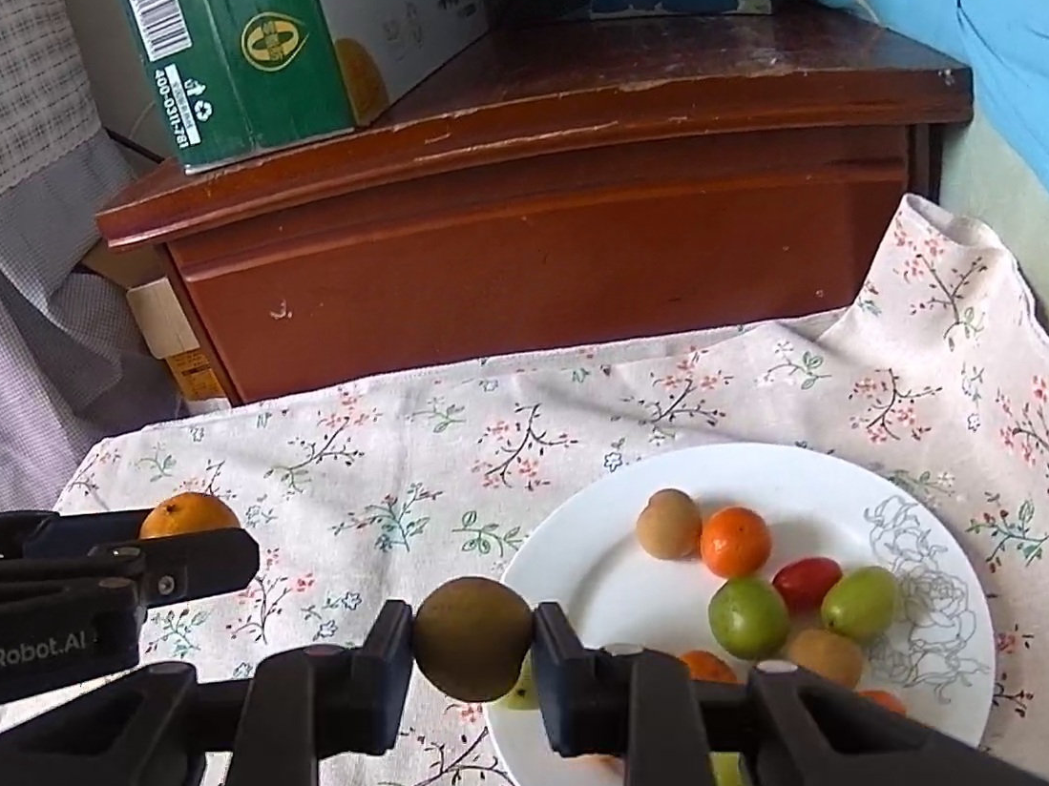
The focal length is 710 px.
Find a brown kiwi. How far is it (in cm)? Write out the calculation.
Pixel: (474, 621)
Opposite edges: (450, 695), (490, 579)
Apparent size = √((490 - 450)² + (695 - 579)²) = 123 px
True size ≈ 2.4 cm
Depth = focal length × true size / apparent size = 710 × 2.4 / 123 = 13.9 cm
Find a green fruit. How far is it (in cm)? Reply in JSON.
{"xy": [750, 621], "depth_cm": 23.8}
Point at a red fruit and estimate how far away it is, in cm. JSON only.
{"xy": [803, 583], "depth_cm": 25.1}
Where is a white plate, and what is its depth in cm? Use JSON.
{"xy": [824, 505], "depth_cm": 28.9}
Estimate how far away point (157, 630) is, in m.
0.346
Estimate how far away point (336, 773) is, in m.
0.264
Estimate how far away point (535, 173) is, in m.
0.342
